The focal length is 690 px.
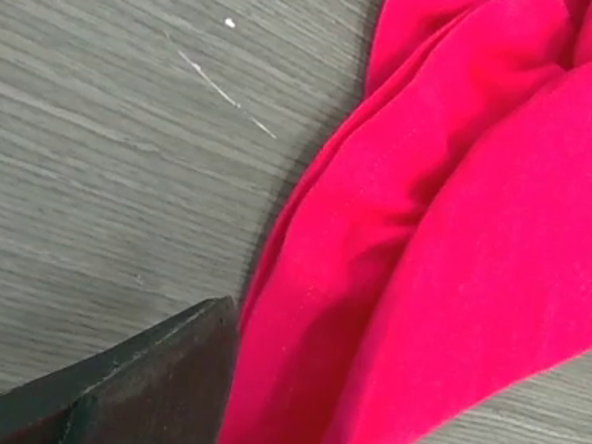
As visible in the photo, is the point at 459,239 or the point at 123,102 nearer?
the point at 123,102

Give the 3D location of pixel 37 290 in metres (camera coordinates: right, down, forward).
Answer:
(-0.061, 0.017, 0.185)

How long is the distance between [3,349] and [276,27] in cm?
12.1

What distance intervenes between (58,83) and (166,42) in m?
0.032

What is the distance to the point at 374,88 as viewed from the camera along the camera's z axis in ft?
0.768

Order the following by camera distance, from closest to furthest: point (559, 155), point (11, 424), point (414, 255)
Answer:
point (11, 424) < point (414, 255) < point (559, 155)

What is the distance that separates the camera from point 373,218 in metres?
0.222

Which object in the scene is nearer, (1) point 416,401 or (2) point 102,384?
(2) point 102,384

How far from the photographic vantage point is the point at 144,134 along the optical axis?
20.3 centimetres

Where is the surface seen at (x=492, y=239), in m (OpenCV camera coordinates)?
(0.067, 0.006, 0.228)

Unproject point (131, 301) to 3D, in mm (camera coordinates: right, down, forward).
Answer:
(-42, 21, 195)

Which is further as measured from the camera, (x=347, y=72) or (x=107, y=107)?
(x=347, y=72)

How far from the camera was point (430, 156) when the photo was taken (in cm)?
23.3

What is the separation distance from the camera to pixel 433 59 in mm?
233

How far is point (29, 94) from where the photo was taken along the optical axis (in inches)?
7.54

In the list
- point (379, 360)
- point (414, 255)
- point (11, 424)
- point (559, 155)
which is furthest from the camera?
point (559, 155)

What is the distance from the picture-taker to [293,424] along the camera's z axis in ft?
0.656

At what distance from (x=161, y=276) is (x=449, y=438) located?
113 millimetres

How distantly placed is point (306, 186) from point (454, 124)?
2.42 inches

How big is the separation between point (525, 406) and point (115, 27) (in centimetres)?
19.0

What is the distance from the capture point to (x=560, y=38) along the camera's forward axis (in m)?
0.270

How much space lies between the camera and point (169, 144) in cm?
20.6

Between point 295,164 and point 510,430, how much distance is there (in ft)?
0.415
